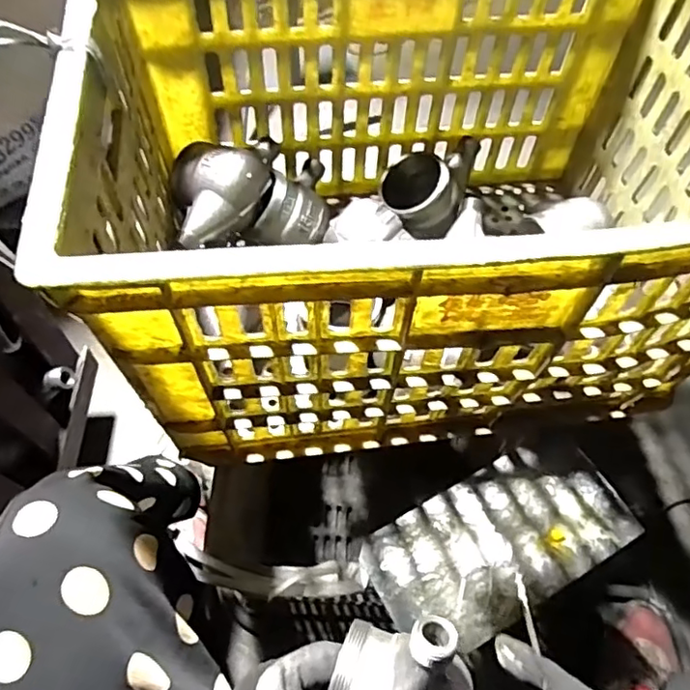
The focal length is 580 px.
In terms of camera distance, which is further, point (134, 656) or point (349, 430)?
point (349, 430)

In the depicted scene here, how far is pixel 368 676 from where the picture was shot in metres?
0.34

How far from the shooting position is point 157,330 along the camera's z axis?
357 mm

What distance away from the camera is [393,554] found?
51.1cm

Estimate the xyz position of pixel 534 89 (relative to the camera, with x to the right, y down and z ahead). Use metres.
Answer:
(0.206, -0.277, 0.634)

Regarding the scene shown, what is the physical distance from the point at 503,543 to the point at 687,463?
48.3 cm

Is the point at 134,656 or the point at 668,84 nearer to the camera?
the point at 134,656

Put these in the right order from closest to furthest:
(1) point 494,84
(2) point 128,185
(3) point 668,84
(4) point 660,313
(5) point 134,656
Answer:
(5) point 134,656, (4) point 660,313, (2) point 128,185, (3) point 668,84, (1) point 494,84

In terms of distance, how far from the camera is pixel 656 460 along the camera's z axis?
0.85m

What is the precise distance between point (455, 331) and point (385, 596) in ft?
0.83

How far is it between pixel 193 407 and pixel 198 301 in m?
0.16

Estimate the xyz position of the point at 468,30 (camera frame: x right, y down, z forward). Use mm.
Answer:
(119, -304, 565)

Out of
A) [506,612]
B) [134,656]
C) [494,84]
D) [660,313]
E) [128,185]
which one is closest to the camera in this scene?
[134,656]

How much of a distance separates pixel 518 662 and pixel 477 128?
54.4 cm

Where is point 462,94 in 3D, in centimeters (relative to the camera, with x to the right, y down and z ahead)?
(12.5, -26.6, 62.1)

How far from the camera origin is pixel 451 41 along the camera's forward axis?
57.4cm

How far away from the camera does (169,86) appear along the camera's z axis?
0.56 metres

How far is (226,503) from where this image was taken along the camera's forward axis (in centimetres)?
55.6

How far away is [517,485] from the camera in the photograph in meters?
0.55

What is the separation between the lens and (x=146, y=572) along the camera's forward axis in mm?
366

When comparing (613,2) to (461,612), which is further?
(613,2)

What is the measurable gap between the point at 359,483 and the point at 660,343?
466 millimetres

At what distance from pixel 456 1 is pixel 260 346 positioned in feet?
1.28
